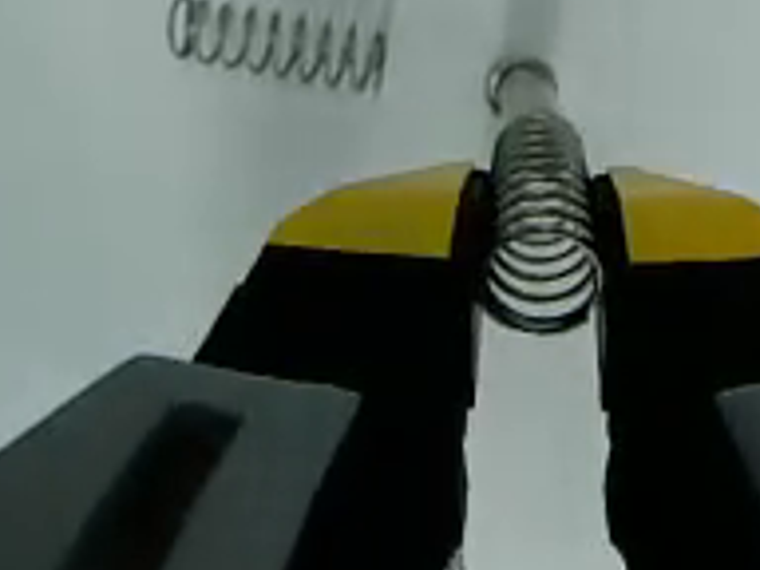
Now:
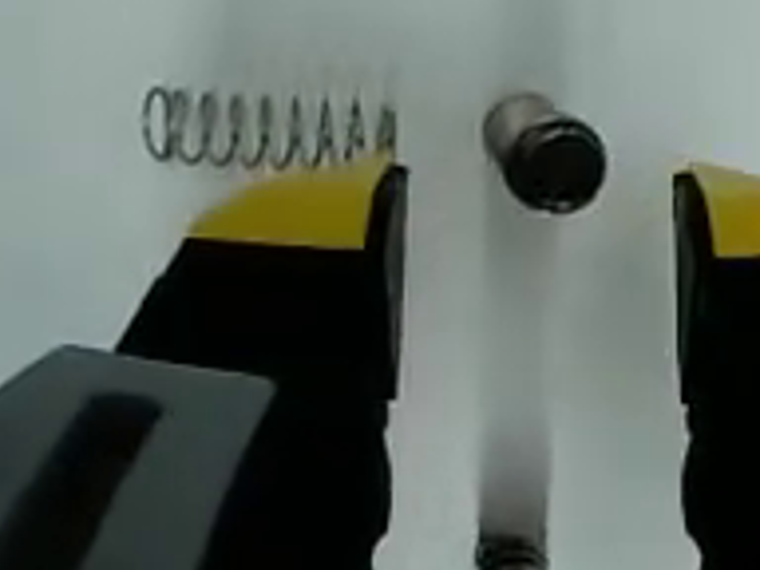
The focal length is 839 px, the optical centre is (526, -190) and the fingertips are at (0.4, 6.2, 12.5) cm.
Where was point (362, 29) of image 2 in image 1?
out of view
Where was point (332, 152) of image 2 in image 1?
[328, 66]
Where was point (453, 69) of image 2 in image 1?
[452, 12]
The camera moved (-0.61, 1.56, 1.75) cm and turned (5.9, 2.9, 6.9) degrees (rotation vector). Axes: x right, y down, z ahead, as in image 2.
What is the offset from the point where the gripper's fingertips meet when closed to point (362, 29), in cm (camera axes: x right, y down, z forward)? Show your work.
Same point in image 1: out of view, so can't triangulate
Estimated depth ≈ 17.1 cm
Right of the camera ≈ -3.5 cm
Down from the camera ≈ 4.7 cm
Offset = (right, down, depth) - fingertips = (-3.5, 4.7, 17.1) - (0.4, 6.2, 12.5) = (-3.9, -1.5, 4.6) cm
Between the fingers? no
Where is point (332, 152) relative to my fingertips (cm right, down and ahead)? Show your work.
Same point in image 1: (328, 66)
Lens distortion: too large to triangulate
Estimated depth ≈ 16.2 cm
Right of the camera ≈ -4.1 cm
Down from the camera ≈ 7.2 cm
Offset = (right, down, depth) - fingertips = (-4.1, 7.2, 16.2) - (0.4, 6.2, 12.5) = (-4.5, 1.0, 3.7) cm
Between the fingers? no
